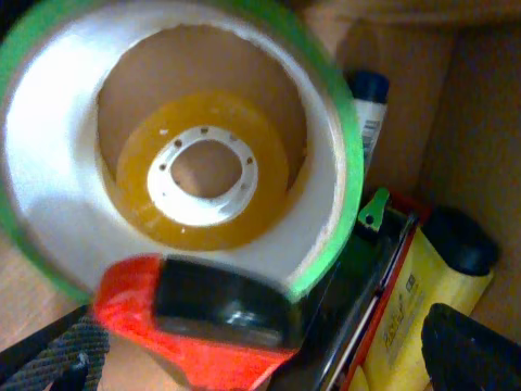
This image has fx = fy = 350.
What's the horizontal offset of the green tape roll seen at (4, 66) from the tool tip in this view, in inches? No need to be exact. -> Left 2 in.
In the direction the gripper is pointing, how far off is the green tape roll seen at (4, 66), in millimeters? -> 7 mm.
